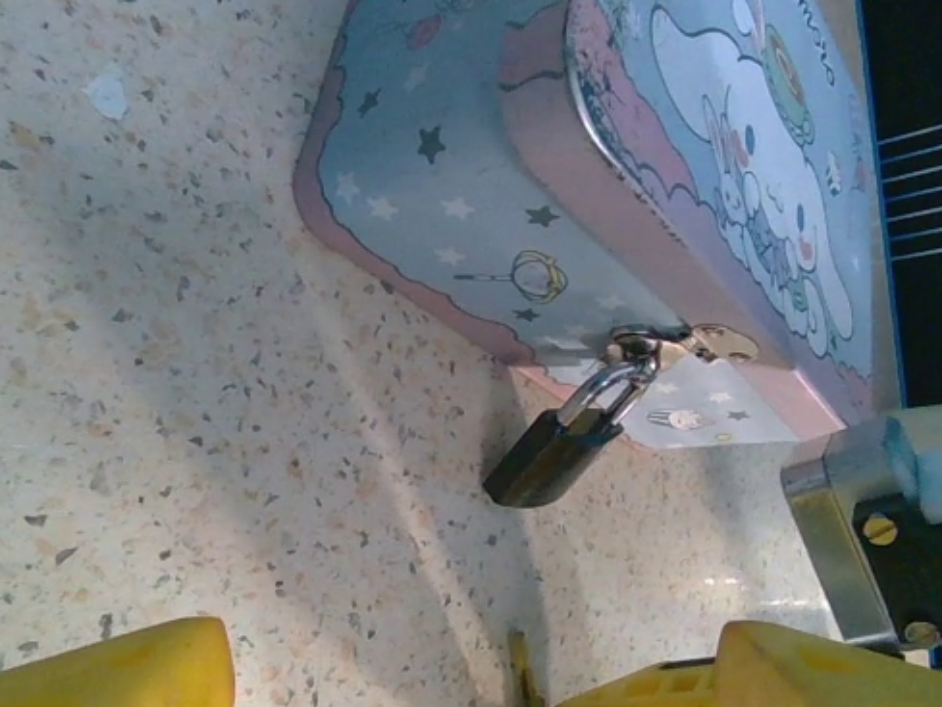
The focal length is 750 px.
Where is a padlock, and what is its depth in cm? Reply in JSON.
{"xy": [565, 440], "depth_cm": 19.0}
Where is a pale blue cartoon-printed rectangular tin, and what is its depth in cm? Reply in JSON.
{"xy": [582, 131], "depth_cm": 11.9}
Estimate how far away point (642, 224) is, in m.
0.137
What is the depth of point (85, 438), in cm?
12.7
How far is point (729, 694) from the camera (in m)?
0.089
